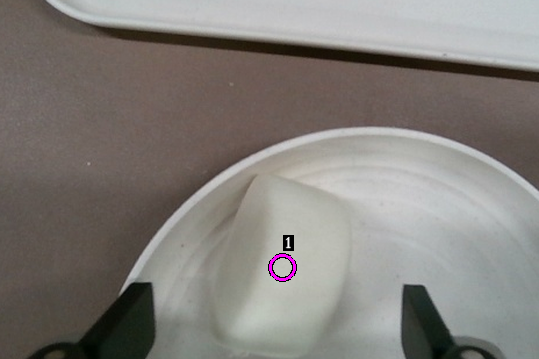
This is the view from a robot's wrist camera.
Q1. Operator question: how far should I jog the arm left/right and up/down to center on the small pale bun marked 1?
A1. 0.3cm right; 2.6cm up

